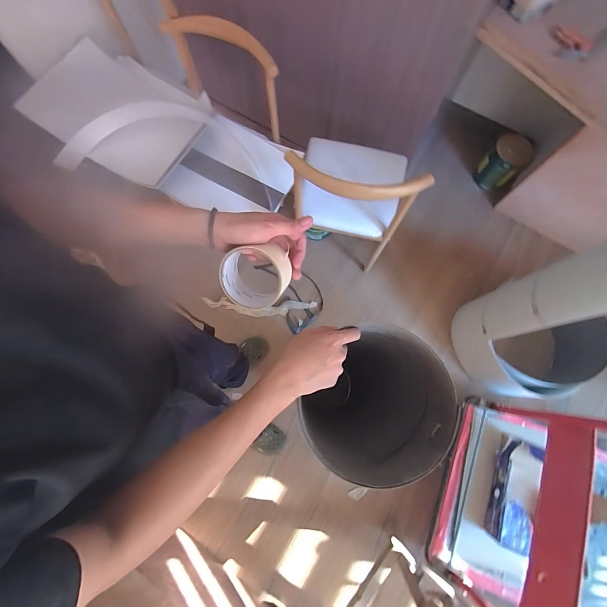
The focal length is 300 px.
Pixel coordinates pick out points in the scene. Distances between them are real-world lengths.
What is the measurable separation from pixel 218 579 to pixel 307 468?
0.487 m

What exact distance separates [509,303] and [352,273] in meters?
0.661

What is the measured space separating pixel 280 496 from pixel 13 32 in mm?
1988

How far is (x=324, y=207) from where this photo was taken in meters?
1.059

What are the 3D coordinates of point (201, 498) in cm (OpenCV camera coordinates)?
(-10.5, 20.1, 31.3)

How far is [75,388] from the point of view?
0.226 m

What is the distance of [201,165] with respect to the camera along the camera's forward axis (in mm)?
1105

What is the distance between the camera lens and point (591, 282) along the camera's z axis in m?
0.776

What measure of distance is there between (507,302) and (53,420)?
3.954 feet

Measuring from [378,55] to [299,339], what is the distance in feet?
4.408

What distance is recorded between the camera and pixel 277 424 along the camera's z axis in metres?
1.274

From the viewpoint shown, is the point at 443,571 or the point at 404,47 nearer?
the point at 443,571

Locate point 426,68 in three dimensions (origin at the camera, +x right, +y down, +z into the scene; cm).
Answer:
(50.6, -96.5, 124.6)

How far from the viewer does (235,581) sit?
1150 millimetres

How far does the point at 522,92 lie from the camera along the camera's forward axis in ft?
4.596

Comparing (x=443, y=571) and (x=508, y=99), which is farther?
(x=508, y=99)

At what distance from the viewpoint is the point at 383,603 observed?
1190 millimetres

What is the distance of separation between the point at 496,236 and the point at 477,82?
2.417 feet

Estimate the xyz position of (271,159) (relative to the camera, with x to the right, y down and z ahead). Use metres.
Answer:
(-0.114, -0.513, 1.083)

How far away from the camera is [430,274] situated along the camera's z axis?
1.463 meters

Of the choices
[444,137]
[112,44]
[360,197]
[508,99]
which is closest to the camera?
[360,197]

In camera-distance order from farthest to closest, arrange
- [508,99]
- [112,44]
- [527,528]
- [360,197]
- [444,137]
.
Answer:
1. [444,137]
2. [508,99]
3. [112,44]
4. [527,528]
5. [360,197]

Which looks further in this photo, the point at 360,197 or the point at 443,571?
the point at 443,571
